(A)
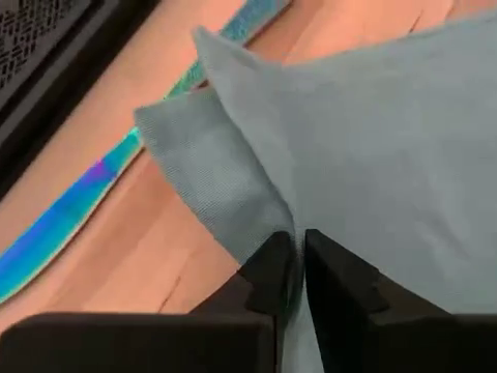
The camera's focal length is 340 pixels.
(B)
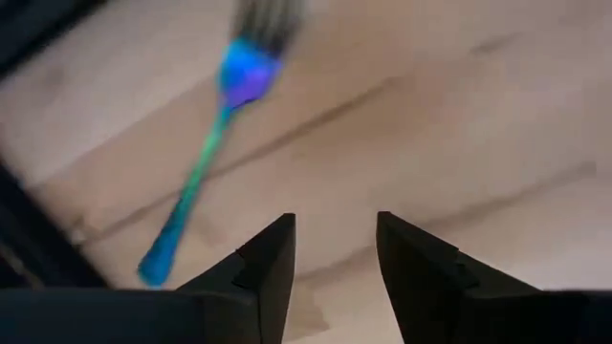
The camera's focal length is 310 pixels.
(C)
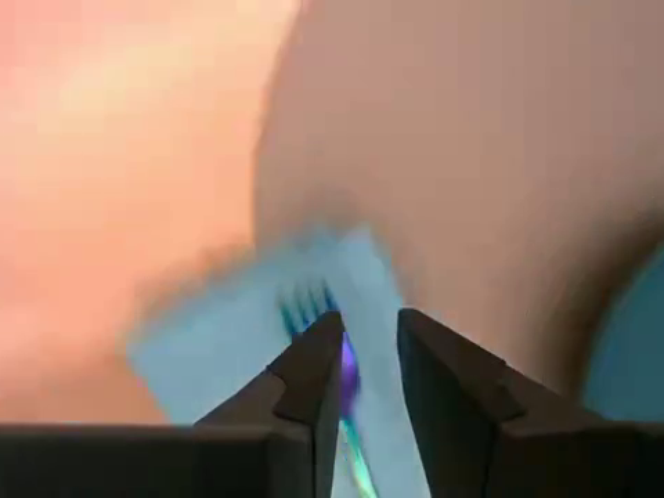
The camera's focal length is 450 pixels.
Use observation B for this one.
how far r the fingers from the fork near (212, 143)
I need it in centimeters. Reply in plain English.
The fork near (212, 143) sits 9.4 cm from the gripper's fingertips.
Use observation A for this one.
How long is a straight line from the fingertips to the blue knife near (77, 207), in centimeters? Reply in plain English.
The distance from the fingertips to the blue knife near (77, 207) is 11.0 cm.
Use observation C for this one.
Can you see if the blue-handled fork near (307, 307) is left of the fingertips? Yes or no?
Yes.
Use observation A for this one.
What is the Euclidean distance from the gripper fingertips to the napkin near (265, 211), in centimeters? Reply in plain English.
Measured at the fingertips, my distance to the napkin near (265, 211) is 3.8 cm.
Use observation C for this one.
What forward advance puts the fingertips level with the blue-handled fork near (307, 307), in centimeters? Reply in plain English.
The approach-axis offset between the TCP and the blue-handled fork near (307, 307) is 7.5 cm.
